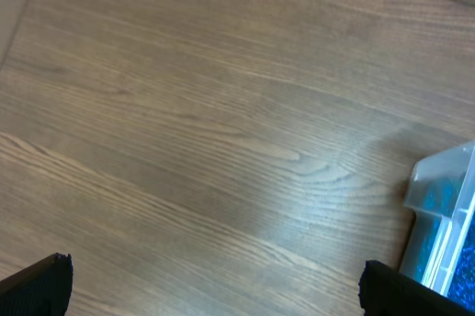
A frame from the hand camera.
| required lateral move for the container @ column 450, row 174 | right |
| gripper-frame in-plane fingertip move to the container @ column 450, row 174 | right 9.1 inches and down 2.4 inches |
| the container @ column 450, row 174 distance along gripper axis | 7.3 inches |
